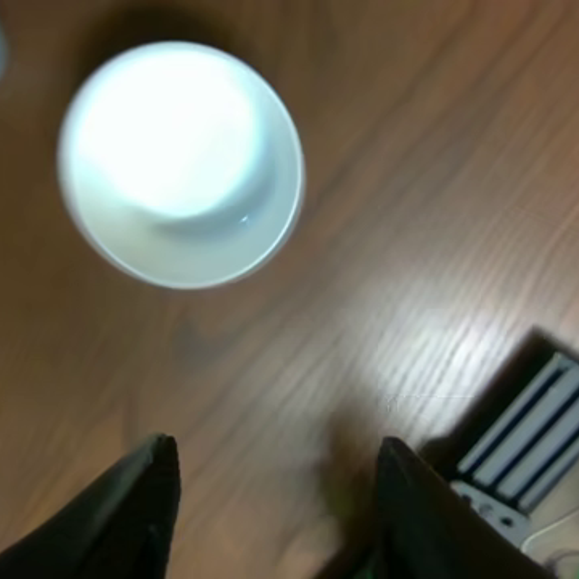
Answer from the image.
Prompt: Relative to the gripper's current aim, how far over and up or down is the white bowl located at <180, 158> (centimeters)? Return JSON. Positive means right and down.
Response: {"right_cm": -5.3, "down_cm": -1.4}

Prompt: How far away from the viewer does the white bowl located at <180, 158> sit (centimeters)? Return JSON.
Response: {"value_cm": 30.0}

